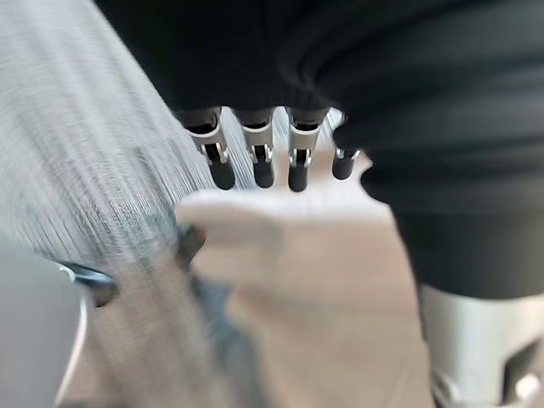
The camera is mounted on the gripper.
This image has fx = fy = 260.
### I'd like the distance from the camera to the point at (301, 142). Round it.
approx. 15 cm

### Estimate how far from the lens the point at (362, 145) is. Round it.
approx. 7 cm

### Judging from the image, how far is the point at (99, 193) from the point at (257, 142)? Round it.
approx. 47 cm

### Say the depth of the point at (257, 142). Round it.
approx. 16 cm

